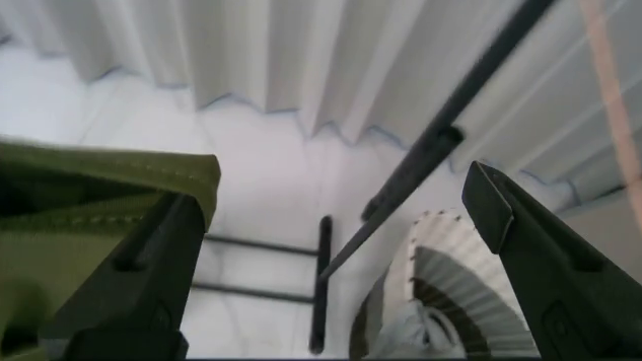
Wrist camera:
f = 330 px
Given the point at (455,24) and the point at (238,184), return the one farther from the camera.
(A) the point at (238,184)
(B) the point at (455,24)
A
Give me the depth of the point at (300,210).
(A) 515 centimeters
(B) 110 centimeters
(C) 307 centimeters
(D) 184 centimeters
B
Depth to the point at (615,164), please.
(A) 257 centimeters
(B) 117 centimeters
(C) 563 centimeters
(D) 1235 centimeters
B
